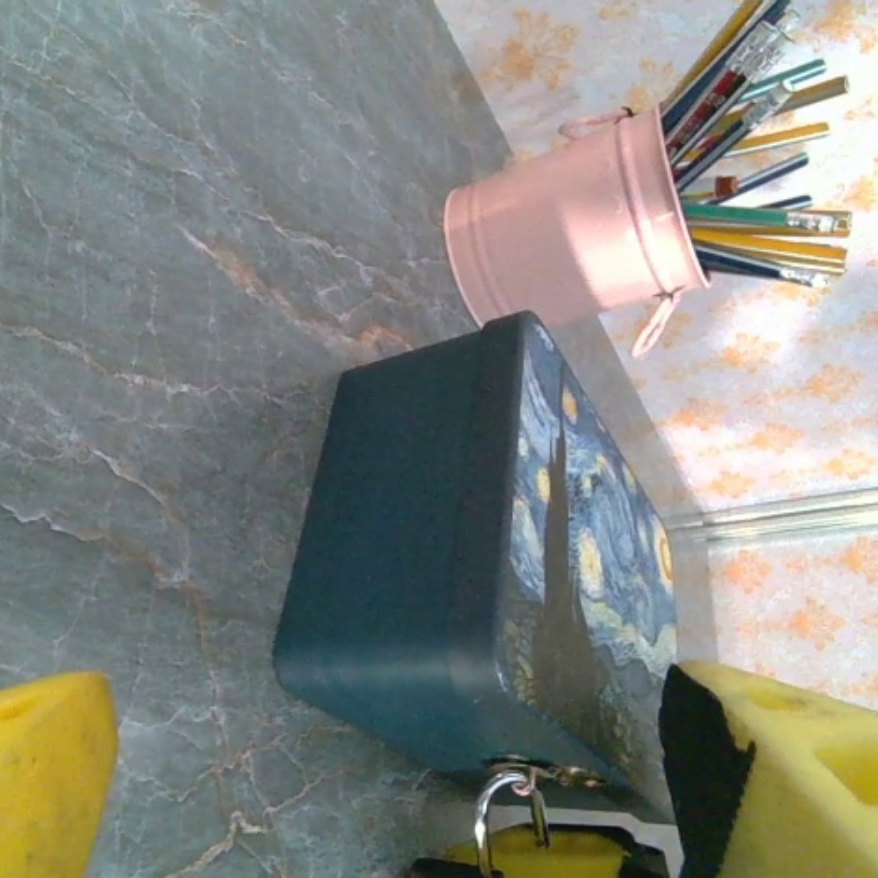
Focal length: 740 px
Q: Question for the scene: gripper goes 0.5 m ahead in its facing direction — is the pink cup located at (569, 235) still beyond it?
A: no
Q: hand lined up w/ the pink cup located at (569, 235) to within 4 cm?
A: no
